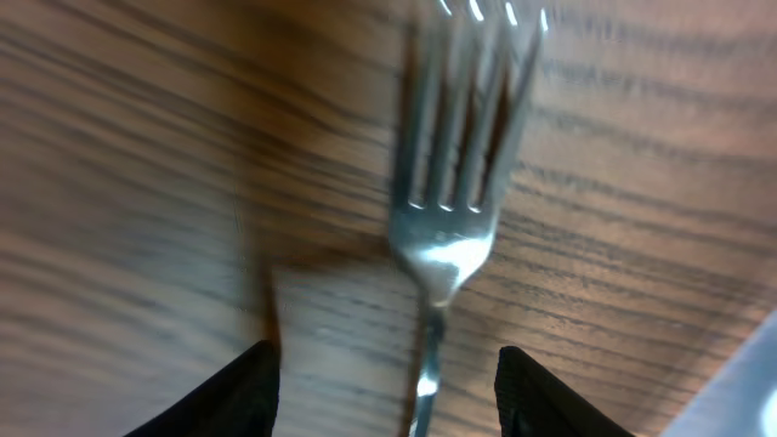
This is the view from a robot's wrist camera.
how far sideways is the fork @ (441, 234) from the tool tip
1.2 cm right.
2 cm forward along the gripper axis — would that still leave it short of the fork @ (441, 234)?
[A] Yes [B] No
B
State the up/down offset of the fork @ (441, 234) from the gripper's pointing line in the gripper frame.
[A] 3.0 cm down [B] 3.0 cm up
B
